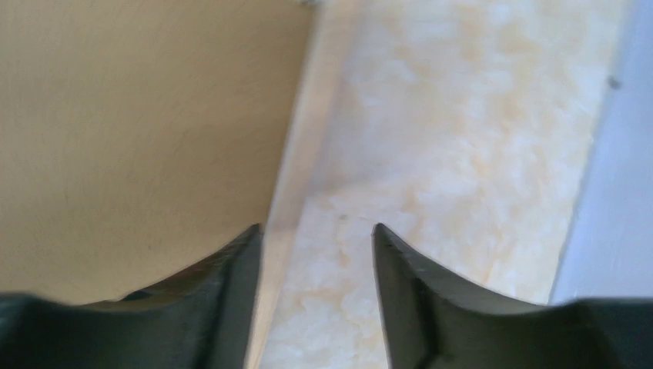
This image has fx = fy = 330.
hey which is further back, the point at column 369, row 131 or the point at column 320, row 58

the point at column 369, row 131

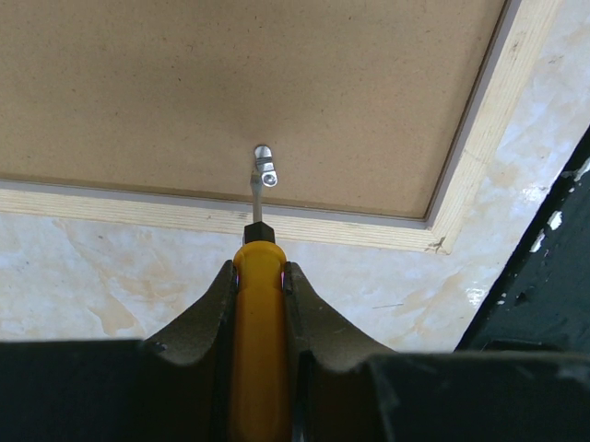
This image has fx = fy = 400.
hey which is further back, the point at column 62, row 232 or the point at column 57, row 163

the point at column 62, row 232

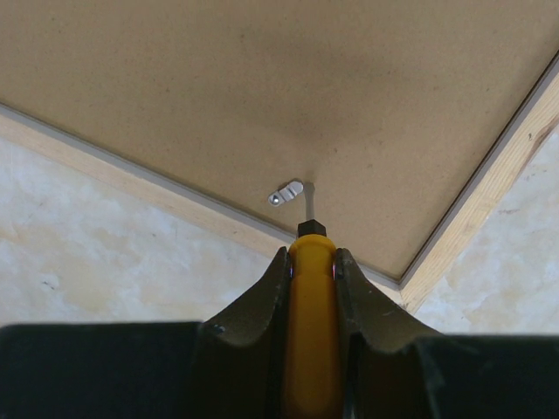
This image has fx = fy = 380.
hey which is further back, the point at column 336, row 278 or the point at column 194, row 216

the point at column 194, row 216

